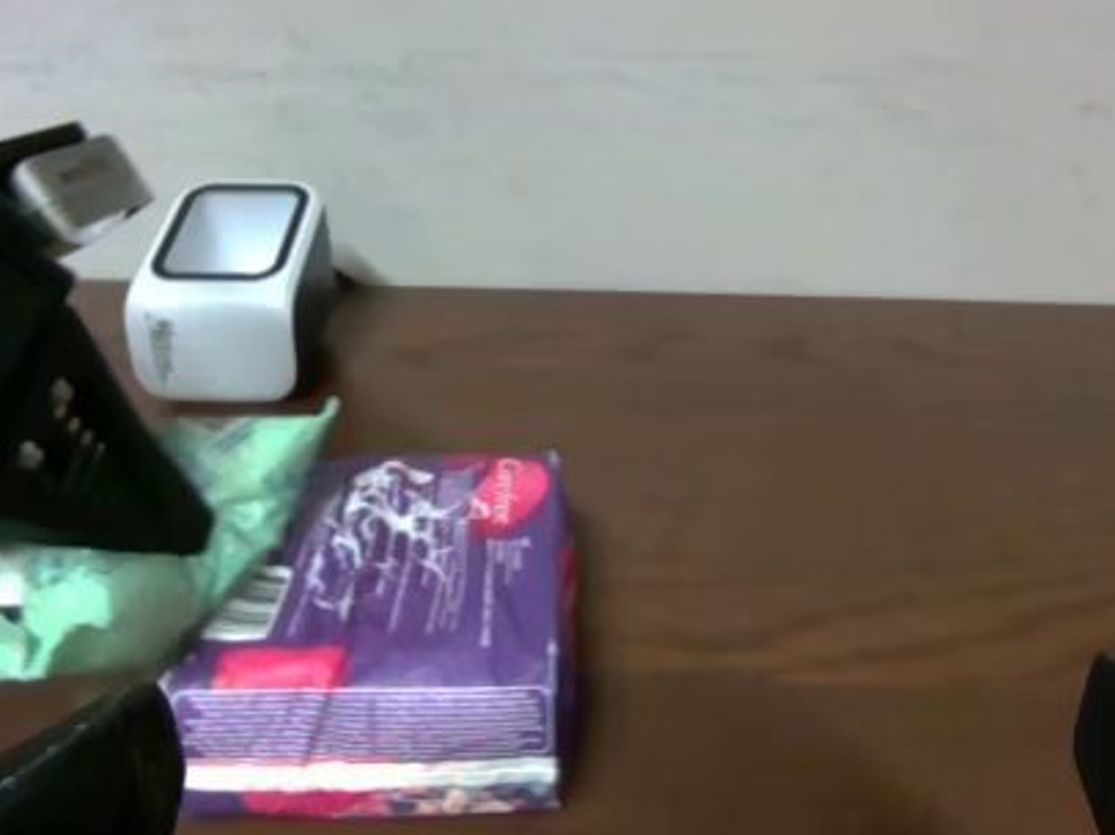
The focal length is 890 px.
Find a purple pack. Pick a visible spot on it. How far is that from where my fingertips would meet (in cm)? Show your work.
Where the fingertips would meet: pixel (608, 752), depth ≈ 9.5 cm
Purple pack: pixel (372, 685), depth ≈ 24.3 cm
Ahead = object depth - fingertip depth = 24.3 - 9.5 = 14.8 cm
Right of the fingertips ≈ -6.5 cm
Down from the fingertips ≈ 3.6 cm
Straight-line distance = sqrt(ahead^2 + right^2 + down^2) = sqrt(14.8^2 + (-6.5)^2 + 3.6^2) = 16.6 cm
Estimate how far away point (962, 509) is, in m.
0.401
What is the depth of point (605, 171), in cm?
56.4
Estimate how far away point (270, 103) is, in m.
0.549
